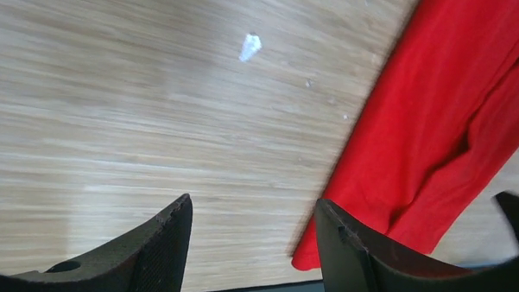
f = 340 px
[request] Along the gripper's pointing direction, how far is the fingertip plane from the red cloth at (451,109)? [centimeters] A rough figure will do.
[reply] 12
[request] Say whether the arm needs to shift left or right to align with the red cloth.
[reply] right
